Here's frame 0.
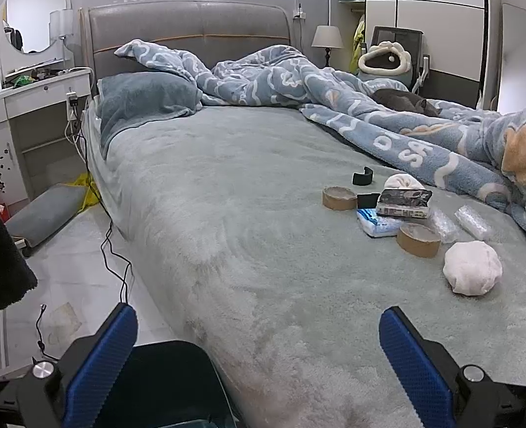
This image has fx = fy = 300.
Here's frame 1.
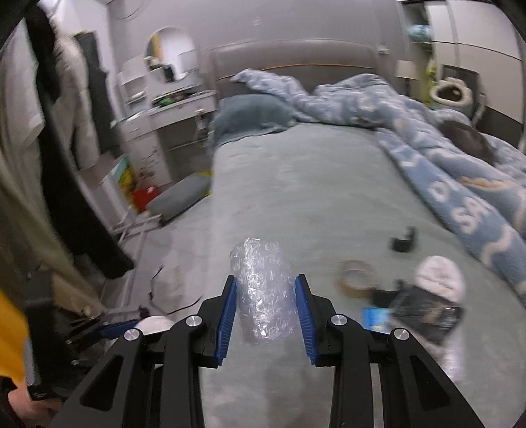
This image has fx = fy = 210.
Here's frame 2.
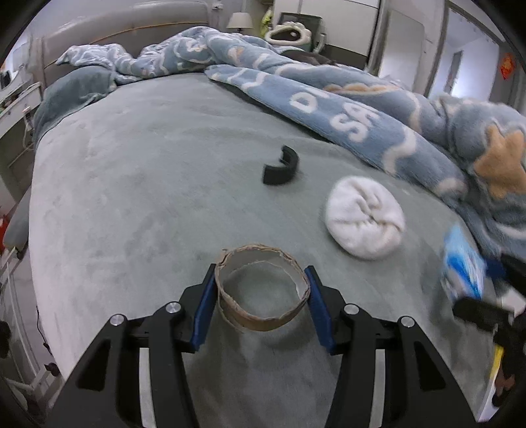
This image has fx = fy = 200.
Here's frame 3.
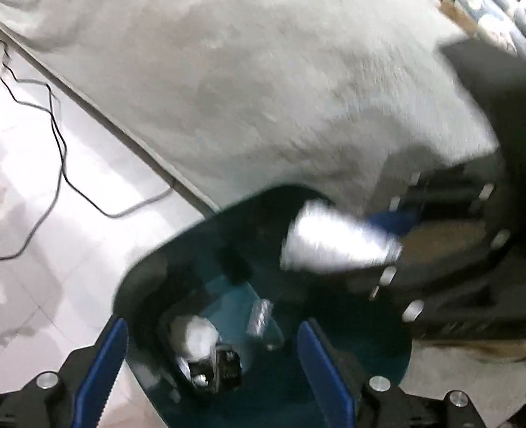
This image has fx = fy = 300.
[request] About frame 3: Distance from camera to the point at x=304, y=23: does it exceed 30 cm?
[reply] No
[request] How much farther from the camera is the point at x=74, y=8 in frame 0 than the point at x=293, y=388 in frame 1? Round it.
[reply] 108 cm
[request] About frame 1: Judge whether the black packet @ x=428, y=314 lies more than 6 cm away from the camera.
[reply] Yes
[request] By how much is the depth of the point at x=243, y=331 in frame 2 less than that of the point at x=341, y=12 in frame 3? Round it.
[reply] 8 cm
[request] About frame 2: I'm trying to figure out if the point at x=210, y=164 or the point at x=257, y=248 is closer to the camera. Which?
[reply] The point at x=257, y=248
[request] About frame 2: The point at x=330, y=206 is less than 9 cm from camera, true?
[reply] No
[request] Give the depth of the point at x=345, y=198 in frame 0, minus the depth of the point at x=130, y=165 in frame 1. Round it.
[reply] -97 cm
